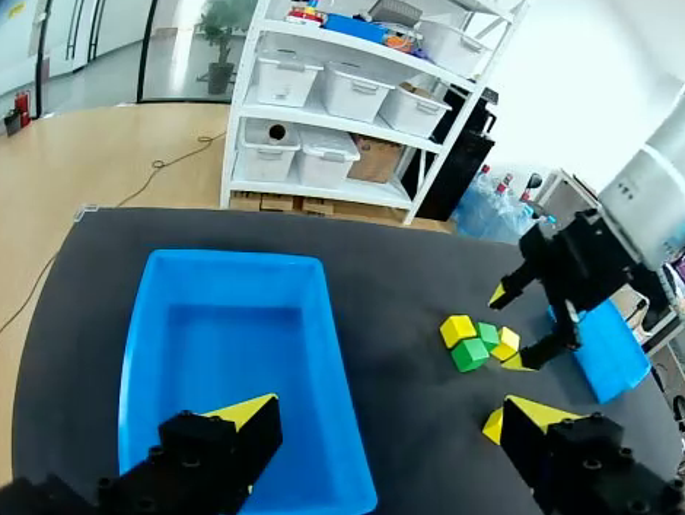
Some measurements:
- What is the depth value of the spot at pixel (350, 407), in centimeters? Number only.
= 20.7
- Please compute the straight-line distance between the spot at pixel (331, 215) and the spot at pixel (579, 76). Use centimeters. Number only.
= 227.7
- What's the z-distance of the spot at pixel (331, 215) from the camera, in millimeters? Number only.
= 1718
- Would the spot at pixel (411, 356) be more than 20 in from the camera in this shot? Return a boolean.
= False
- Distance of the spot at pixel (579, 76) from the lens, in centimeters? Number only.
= 159.6
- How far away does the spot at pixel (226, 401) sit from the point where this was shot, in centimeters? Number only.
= 24.0
